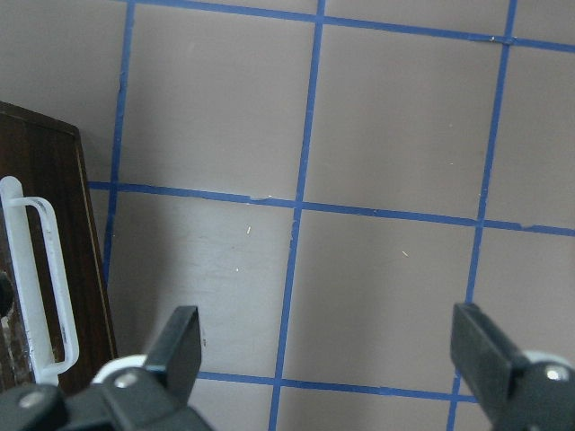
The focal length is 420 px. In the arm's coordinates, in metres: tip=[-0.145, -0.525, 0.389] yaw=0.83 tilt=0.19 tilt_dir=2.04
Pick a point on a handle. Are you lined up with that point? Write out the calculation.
Handle: at (47, 370)
Where the gripper would land: (292, 234)
Offset right in the picture ≈ -0.226 m
Offset up in the picture ≈ -0.105 m
Picture right, in the arm's axes = (cos(yaw), sin(yaw)) = (cos(0.83), sin(0.83)) = (0.675, 0.738)
Picture up, in the arm's axes = (-sin(yaw), cos(yaw)) = (-0.738, 0.675)
Move = offset right × picture right + offset up × picture up = -0.226 × (0.675, 0.738) + (-0.105) × (-0.738, 0.675) = (-0.075, -0.238) m
New position = tip + move = (-0.145, -0.525) + (-0.075, -0.238) = (-0.220, -0.763) m
Distance to move = √((-0.075)² + (-0.238)²) = 0.250 m
Lined up (within 0.02 m)? 0.250 ≥ 0.02, so no
